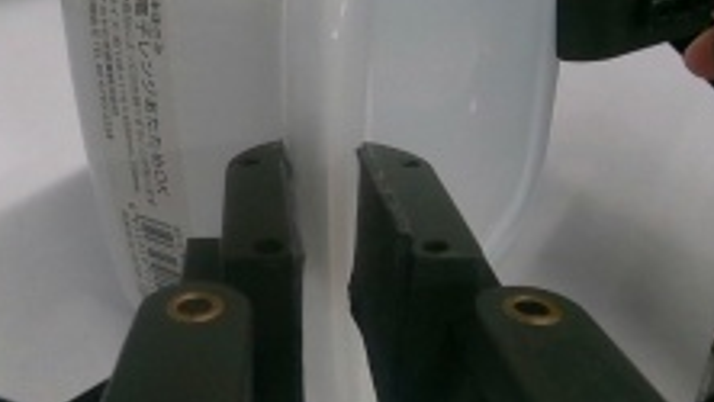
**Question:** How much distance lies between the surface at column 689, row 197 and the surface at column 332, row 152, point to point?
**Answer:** 33.1 centimetres.

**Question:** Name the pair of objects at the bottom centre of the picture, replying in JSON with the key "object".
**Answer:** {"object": "black gripper jaws"}

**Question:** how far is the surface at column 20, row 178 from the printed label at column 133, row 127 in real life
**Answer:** 4.3 centimetres.

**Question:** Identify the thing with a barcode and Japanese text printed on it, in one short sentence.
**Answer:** It is a product label on a translucent plastic container.

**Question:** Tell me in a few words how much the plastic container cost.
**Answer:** Can't tell from the photo.

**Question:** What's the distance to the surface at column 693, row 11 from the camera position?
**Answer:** 18.7 centimetres.

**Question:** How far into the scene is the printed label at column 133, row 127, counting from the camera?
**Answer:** 14.9 centimetres.

